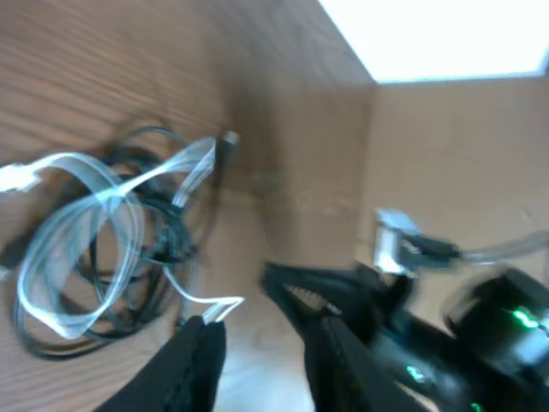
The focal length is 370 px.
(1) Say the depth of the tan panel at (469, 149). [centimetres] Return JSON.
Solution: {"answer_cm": 87.2}
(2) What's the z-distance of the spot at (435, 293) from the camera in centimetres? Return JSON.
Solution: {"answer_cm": 90.1}
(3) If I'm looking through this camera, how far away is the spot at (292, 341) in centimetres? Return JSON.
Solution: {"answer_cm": 67.7}
